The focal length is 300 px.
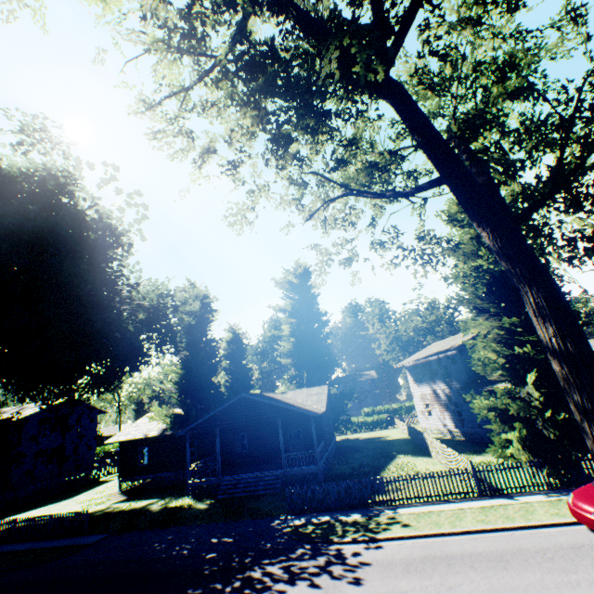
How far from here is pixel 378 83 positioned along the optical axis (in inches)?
189

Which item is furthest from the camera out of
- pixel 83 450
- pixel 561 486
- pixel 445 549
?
pixel 83 450

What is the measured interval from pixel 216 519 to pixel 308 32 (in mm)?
20962

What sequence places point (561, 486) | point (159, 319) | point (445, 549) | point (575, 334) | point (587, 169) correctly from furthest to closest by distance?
point (159, 319) > point (561, 486) > point (445, 549) > point (587, 169) > point (575, 334)

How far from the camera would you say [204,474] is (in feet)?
79.9

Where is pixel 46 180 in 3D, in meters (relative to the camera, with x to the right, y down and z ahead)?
(-18.20, -8.47, 21.61)

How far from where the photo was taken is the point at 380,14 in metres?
4.66

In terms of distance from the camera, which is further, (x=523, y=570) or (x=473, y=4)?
(x=523, y=570)

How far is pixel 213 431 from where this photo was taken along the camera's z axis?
2800cm

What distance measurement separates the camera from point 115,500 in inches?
965

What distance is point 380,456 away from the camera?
2609 cm

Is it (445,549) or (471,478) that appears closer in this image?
(445,549)

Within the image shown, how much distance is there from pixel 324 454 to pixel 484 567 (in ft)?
54.9

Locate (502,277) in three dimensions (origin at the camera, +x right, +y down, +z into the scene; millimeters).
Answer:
(10967, -1015, 15844)

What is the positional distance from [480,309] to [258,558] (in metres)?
16.1

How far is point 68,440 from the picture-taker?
37.7m

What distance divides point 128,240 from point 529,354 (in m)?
32.5

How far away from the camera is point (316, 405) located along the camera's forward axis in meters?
27.0

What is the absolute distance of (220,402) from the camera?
1231 inches

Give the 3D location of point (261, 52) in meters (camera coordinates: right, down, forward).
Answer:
(-0.69, -4.74, 5.75)

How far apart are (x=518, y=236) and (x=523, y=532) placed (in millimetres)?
12403

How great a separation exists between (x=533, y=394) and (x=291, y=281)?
31.8 metres

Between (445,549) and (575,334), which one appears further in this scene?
(445,549)
